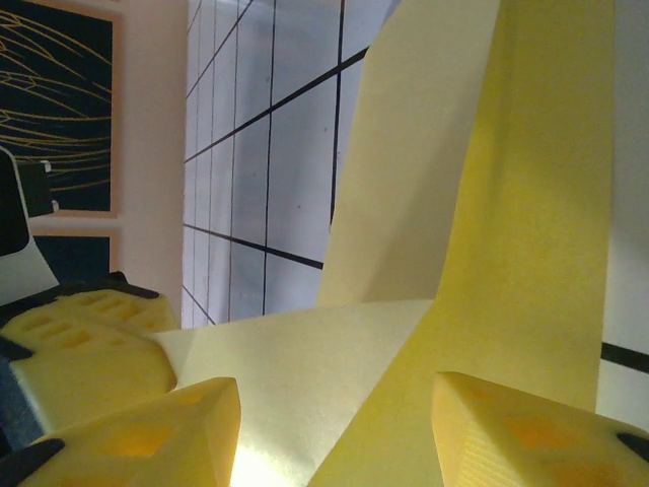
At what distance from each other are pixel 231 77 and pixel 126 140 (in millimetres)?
374

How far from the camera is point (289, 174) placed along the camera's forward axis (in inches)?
10.01

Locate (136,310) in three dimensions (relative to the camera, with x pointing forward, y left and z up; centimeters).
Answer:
(14.3, 6.7, -2.3)

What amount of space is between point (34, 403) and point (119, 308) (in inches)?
1.68

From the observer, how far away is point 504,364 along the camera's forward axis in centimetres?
11.3

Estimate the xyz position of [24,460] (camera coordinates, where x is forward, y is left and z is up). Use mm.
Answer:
(60, 45, -32)

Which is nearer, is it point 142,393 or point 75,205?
point 142,393

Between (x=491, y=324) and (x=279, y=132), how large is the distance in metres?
0.20

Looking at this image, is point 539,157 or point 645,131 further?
point 539,157

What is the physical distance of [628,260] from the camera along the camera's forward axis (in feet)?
0.28

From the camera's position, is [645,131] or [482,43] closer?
[645,131]

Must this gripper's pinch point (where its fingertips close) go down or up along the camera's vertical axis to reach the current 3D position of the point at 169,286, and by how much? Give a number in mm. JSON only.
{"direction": "down", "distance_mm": 35}

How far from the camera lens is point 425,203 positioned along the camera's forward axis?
0.14 meters

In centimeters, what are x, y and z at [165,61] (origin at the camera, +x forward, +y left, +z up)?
(68.1, 27.1, 31.9)

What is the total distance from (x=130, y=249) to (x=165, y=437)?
2.261 ft

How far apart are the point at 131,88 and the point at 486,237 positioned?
0.71 metres

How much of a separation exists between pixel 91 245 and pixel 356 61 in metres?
0.63

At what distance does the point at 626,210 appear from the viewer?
0.282 ft

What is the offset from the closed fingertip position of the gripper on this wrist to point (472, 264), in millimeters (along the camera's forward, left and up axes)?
(30, -43, 29)

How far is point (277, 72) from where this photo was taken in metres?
0.28

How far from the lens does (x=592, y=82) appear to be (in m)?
0.09

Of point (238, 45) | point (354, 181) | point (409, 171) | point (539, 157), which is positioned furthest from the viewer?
point (238, 45)

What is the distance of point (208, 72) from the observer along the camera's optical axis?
48.4 cm

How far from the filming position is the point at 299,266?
0.24 meters

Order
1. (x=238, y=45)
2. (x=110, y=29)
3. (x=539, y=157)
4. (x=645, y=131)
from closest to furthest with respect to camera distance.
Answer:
(x=645, y=131) → (x=539, y=157) → (x=238, y=45) → (x=110, y=29)

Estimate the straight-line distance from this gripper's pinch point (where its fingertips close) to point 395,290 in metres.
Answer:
0.07

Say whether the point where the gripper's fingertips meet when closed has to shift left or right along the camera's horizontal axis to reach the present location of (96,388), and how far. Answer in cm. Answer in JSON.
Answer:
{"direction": "left", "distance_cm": 6.7}
